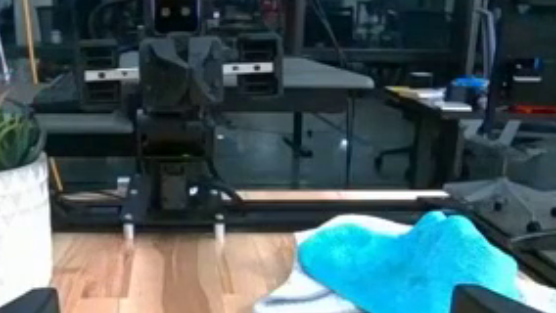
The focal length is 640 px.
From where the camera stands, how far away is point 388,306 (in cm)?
53.7

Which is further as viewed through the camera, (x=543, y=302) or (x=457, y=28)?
(x=457, y=28)

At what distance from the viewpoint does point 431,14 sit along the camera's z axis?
352.4cm

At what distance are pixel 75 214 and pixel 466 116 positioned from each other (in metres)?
1.817

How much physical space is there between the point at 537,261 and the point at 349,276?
0.719 ft

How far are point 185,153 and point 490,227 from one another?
0.363 m

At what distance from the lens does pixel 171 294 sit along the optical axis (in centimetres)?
57.2

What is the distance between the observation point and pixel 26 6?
9.533ft

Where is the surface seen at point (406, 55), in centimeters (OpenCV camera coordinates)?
(65.8, -52.1, 349.1)

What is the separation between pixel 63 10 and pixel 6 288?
2.673 meters

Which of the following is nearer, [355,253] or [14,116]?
[14,116]

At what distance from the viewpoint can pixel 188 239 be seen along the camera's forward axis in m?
0.708

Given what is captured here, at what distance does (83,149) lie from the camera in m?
1.041

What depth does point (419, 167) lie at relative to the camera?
3.132m

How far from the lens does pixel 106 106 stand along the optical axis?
59.3 cm

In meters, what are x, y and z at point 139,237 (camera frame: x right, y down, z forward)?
(-0.158, 0.092, 0.707)

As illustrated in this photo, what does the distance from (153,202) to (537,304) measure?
16.43 inches

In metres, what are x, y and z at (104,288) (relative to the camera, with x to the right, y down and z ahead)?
(-0.162, 0.123, 0.572)

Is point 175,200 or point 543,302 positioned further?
point 175,200

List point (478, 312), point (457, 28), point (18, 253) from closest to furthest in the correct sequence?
point (478, 312) < point (18, 253) < point (457, 28)

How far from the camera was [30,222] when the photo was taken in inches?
20.43

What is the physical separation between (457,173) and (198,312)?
10.342 feet

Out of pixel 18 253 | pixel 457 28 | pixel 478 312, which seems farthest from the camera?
pixel 457 28
